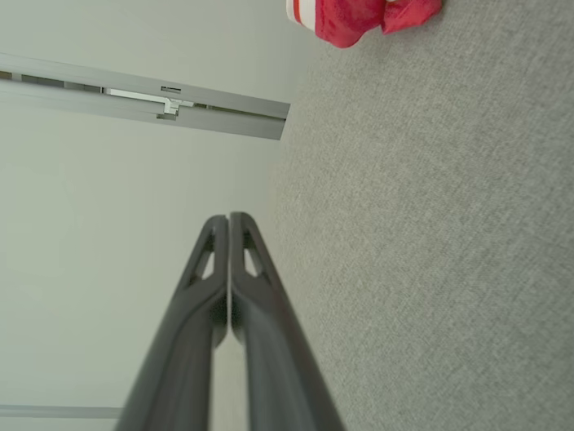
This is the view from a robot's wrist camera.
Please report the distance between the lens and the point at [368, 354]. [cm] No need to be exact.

roughly 24 centimeters

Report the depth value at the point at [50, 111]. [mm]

roughly 642 millimeters

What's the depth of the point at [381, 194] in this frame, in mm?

roughly 244 millimeters

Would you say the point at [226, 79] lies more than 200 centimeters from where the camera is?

no

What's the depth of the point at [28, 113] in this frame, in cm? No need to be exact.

roughly 63 centimeters

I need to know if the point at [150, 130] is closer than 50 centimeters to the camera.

no

